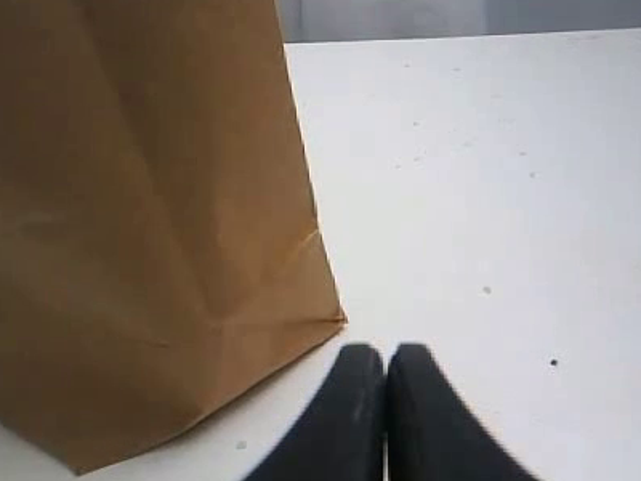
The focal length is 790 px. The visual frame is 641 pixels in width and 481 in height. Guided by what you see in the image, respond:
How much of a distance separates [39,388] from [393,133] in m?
0.306

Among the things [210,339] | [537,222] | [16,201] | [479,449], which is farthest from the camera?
[537,222]

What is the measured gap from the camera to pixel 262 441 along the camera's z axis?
34.0 cm

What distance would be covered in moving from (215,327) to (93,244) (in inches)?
2.52

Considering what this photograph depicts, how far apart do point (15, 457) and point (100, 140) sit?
0.166m

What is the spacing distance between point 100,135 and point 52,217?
0.112 ft

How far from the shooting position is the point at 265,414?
0.352 metres

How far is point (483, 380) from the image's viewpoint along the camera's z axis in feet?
1.156

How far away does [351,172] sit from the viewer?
1.667 feet

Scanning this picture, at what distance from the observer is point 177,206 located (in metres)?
0.278

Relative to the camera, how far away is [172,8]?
0.245 m

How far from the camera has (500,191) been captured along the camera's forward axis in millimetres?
472

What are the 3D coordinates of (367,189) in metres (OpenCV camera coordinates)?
(0.029, -0.031, 0.489)

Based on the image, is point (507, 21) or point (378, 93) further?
point (507, 21)

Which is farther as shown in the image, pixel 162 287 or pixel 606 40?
pixel 606 40

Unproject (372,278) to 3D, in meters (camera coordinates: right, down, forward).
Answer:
(0.028, 0.020, 0.421)

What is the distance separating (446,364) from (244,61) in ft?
0.560

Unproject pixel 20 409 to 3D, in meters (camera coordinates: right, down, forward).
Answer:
(-0.117, 0.066, 0.322)

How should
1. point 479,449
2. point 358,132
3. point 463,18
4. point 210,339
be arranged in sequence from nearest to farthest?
point 479,449 → point 210,339 → point 358,132 → point 463,18

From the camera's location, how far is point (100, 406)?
0.324m

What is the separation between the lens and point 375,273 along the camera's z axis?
0.423m

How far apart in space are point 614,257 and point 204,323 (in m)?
0.226

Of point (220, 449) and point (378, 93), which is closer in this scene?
point (220, 449)
